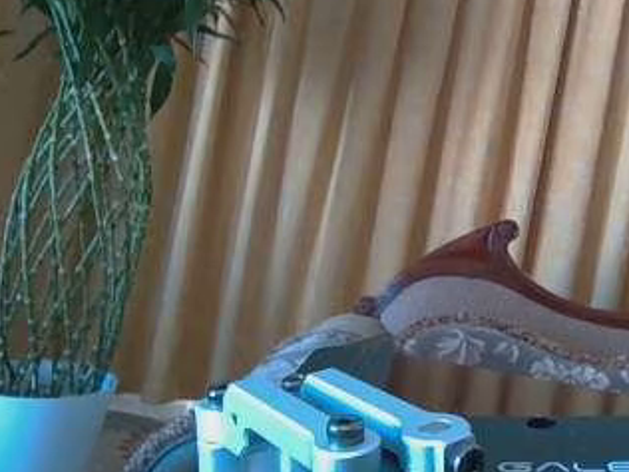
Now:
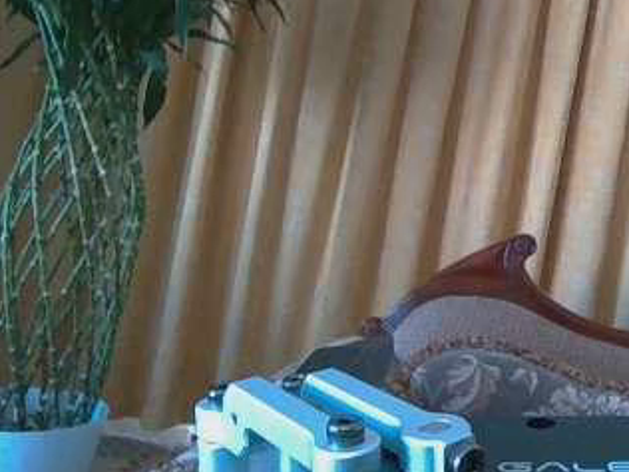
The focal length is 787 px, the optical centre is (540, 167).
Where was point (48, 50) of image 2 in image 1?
[63, 44]
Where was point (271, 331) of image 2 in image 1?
[267, 310]
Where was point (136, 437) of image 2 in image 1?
[136, 412]
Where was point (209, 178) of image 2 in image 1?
[209, 165]
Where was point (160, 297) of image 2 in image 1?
[160, 278]
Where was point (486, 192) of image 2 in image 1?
[472, 181]
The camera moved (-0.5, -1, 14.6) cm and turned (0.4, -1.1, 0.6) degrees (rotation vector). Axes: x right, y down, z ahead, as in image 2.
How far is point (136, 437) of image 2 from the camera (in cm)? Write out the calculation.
Same point in image 1: (136, 412)
Lens distortion: small
With the camera's turn undone = (136, 412) rotated by (-0.4, 1.1, -0.6) degrees = (157, 420)
Disparity in x = 157 - 136 = 21 px
Pixels from centre = 157 - 540 = -383 px
Depth = (focal length · move right - pixels from centre · move ahead) / disparity = (787 · (-0.5) - (-383) · 14.6) / 21 = (-393.5 - (-5591.8)) / 21 = 5198.3 / 21 = 247.5 cm
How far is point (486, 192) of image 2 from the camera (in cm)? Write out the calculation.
Same point in image 1: (472, 181)
Lens distortion: small
With the camera's turn undone = (472, 181) rotated by (-0.4, 1.1, -0.6) degrees = (487, 187)
Disparity in y = 187 - 192 = -5 px, too small to triangulate
Depth by eye ≈ 243.6 cm
